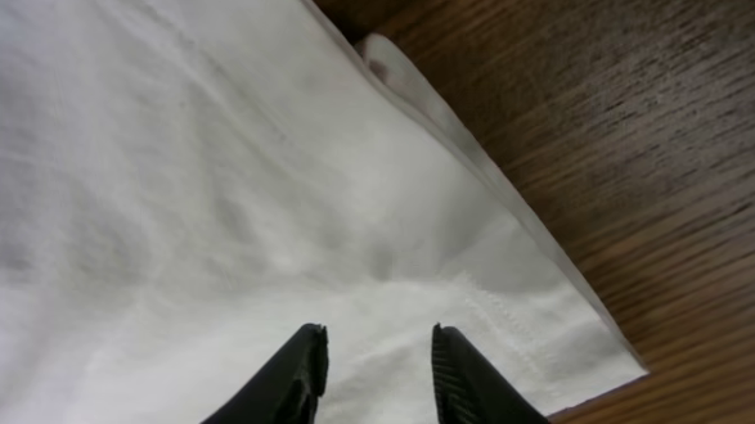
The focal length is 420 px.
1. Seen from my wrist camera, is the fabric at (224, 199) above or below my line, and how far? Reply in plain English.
The fabric at (224, 199) is 2.5 cm up.
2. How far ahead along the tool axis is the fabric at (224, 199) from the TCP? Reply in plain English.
Roughly 2.3 cm ahead of the tips.
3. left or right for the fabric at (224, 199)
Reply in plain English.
It's left for the fabric at (224, 199).
